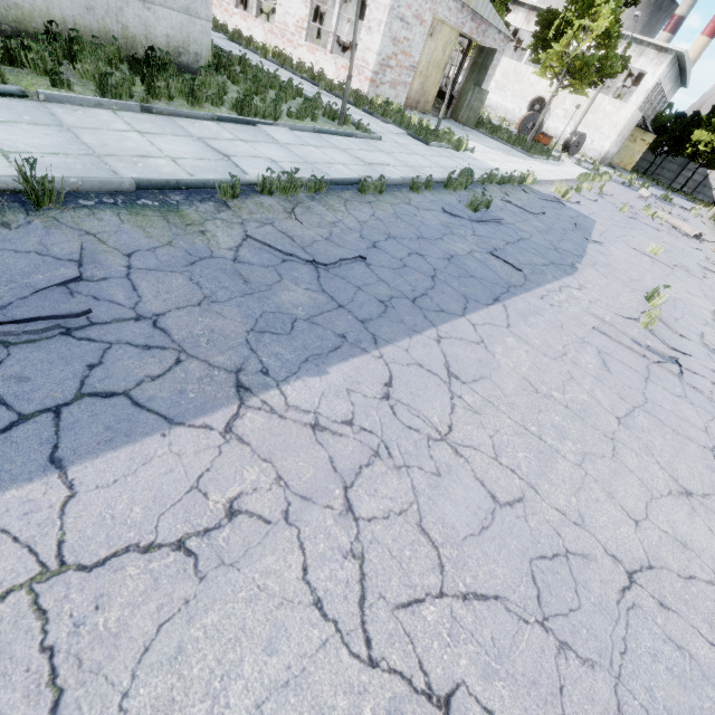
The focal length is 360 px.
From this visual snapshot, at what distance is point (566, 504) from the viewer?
3025 millimetres

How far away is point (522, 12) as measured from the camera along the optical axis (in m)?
38.7

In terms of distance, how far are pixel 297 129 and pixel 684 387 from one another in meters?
9.87

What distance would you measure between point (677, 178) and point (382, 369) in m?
71.3

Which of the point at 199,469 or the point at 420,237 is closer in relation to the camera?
the point at 199,469

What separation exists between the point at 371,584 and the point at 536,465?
6.40 ft

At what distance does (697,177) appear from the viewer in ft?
165

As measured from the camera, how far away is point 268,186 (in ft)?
18.6

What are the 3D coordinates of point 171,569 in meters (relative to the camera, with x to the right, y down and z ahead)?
(-0.98, 1.11, 1.88)

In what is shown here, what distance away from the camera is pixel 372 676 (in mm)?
1813

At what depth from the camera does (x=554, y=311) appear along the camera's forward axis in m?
5.95

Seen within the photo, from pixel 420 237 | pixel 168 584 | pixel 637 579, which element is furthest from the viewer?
pixel 420 237

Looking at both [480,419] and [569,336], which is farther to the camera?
[569,336]

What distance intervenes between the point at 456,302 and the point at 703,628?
3.87 metres

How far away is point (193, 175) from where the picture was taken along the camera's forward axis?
5410 millimetres

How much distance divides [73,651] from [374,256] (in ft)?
16.2

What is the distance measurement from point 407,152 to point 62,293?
37.5 ft

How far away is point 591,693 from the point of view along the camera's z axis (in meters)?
2.06

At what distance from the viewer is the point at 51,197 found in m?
3.71

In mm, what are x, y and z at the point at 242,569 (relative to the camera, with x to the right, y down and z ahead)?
(-632, 1169, 1974)

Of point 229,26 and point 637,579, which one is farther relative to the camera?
point 229,26

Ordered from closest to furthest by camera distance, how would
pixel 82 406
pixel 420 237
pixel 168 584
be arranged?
pixel 168 584
pixel 82 406
pixel 420 237

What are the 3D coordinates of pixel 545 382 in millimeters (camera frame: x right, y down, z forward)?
(2258, 302, 4289)
